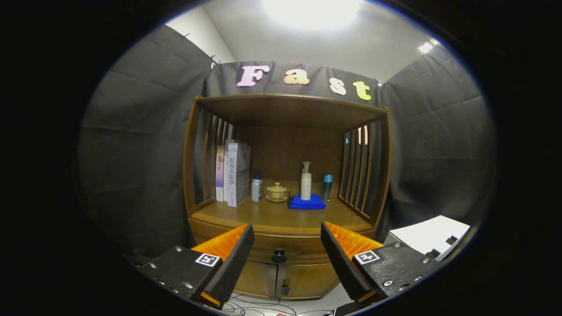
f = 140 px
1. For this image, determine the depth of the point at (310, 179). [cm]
~58.4 cm.
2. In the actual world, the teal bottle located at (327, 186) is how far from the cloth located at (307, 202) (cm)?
~11.8 cm.
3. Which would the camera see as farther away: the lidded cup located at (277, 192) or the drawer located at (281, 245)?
The lidded cup.
